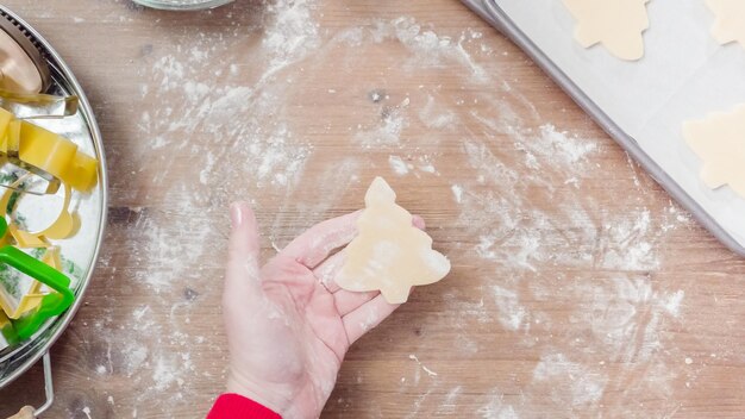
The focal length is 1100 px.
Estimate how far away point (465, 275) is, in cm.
81.6
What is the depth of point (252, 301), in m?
0.733
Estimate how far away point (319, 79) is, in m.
0.818
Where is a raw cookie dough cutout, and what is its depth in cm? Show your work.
Position in the image: (389, 250)
Edge pixels: (373, 181), (405, 301)
Apparent size = sqrt((405 - 373)^2 + (301 - 181)^2) = 124 px
Real size: about 8.8 cm
Depth = focal length * real size / apparent size = 1100 * 8.8 / 124 = 78.1 cm
